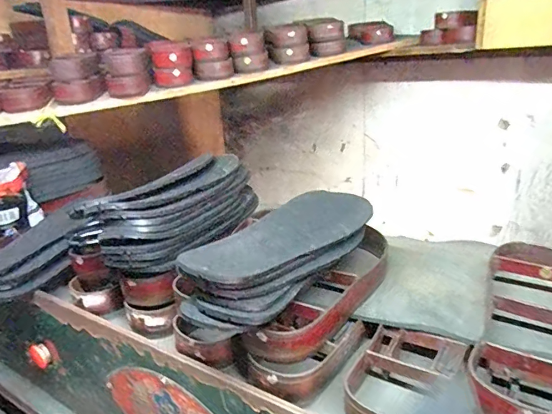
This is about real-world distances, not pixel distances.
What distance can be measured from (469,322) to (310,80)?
1.33 m

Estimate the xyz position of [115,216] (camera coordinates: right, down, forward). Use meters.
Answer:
(-0.189, 0.011, 0.510)

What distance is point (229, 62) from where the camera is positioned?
3.238ft

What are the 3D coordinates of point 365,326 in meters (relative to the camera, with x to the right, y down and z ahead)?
(0.104, 0.138, 0.504)

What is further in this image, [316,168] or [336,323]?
[316,168]

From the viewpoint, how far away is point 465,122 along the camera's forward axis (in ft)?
4.62

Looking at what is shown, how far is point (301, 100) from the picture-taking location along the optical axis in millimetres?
1713

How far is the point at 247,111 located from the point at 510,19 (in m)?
1.10

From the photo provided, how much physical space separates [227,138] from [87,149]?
102.8 centimetres

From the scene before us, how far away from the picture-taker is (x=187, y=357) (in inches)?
19.47

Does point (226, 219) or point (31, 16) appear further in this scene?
point (31, 16)

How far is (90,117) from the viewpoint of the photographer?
4.124ft

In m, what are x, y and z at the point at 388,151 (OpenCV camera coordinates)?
(0.415, -0.206, 1.601)

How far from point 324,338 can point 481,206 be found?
1.21 meters

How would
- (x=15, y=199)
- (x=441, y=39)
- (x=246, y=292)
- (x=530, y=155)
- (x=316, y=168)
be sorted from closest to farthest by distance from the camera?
(x=246, y=292)
(x=15, y=199)
(x=441, y=39)
(x=530, y=155)
(x=316, y=168)

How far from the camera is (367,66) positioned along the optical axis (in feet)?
4.86

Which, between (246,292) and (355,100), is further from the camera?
(355,100)

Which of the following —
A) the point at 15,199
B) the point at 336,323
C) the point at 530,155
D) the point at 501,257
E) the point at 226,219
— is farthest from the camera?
the point at 530,155

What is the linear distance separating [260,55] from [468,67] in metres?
0.69

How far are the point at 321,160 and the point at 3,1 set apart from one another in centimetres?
113.7

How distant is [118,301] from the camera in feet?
1.98

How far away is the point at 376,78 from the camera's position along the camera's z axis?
4.847 feet

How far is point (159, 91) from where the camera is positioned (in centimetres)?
92.5
